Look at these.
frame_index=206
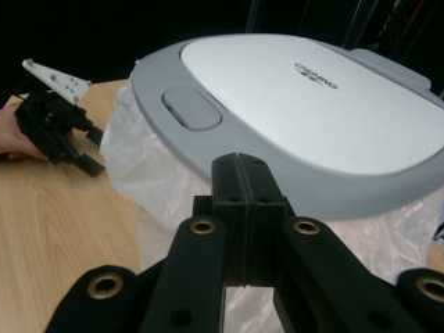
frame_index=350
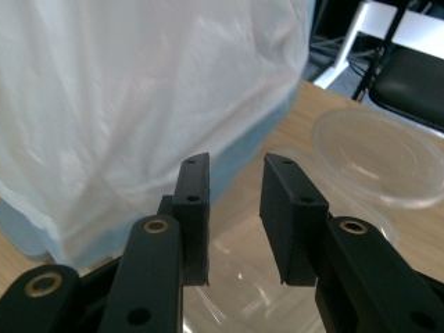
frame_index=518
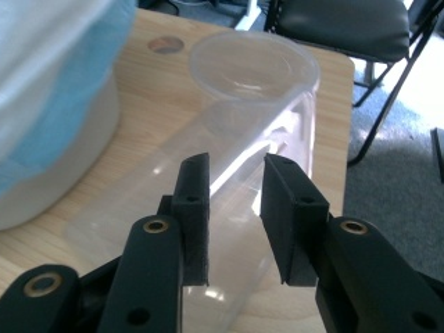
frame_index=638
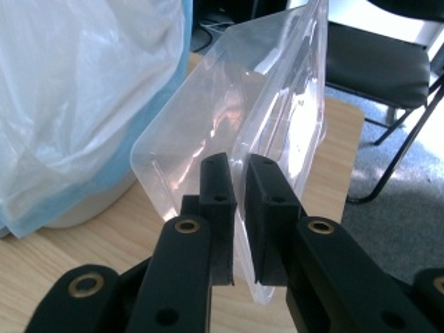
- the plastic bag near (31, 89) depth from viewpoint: 15.2 cm
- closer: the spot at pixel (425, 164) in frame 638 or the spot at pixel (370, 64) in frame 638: The spot at pixel (370, 64) in frame 638
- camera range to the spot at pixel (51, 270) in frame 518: 5.7 cm
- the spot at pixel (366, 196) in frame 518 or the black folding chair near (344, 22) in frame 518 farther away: The spot at pixel (366, 196) in frame 518
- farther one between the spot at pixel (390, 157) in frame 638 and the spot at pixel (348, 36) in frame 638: The spot at pixel (390, 157) in frame 638
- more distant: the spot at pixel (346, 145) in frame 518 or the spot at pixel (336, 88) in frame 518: The spot at pixel (336, 88) in frame 518
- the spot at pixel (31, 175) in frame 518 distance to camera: 15.3 cm
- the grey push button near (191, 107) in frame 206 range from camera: 16.1 cm
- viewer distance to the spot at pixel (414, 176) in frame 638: 126.0 cm
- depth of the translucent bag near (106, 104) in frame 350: 10.3 cm
